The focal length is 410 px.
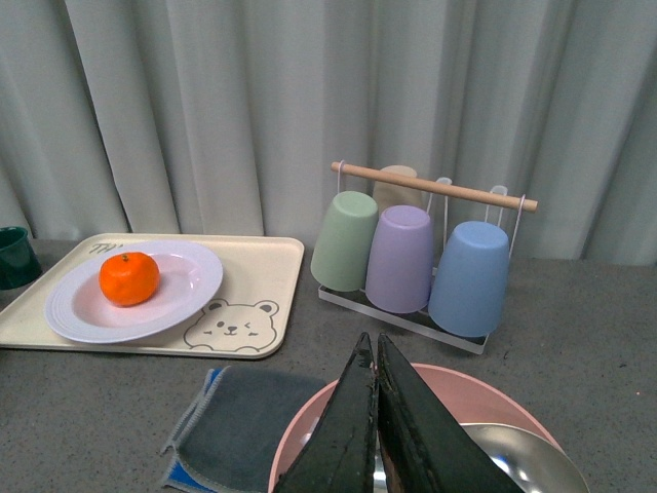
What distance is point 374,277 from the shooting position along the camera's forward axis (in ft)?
1.510

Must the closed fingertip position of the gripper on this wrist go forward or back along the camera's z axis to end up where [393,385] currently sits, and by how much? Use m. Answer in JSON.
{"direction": "back", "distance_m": 0.019}

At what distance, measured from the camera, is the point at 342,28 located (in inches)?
20.22

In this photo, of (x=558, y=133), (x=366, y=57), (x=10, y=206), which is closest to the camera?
(x=366, y=57)

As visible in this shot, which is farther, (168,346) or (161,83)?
(161,83)

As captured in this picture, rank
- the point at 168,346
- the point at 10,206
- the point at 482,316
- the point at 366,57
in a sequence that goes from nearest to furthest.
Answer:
the point at 482,316, the point at 168,346, the point at 366,57, the point at 10,206

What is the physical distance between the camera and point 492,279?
1.307 feet

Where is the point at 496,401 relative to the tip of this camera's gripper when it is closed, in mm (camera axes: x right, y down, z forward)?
(119, 91, 208)

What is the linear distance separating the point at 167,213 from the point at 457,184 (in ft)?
1.585

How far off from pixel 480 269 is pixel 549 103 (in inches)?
13.87

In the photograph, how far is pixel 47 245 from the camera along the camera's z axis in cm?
71.8

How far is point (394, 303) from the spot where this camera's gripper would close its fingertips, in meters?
0.364

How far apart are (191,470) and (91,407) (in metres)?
0.152

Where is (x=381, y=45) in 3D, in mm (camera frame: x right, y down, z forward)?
(72, -282, 558)

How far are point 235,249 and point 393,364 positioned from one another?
629 millimetres

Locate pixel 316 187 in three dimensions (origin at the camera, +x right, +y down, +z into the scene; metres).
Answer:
(-0.019, -0.099, 0.631)

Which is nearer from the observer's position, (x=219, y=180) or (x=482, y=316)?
(x=482, y=316)

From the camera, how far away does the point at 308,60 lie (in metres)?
0.532

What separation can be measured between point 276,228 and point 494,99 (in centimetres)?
38.8

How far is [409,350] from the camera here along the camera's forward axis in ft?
1.607

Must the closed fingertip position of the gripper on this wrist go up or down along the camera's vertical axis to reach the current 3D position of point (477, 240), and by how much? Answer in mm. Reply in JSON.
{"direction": "up", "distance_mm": 33}

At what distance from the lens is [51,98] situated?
57.4 centimetres

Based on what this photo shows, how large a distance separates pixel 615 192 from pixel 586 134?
12.2cm

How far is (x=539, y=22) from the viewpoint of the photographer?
19.54 inches

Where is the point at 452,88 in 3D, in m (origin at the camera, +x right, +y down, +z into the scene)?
(0.173, -0.229, 0.573)

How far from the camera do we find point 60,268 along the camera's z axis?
64.1cm

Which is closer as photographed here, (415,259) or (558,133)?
(415,259)
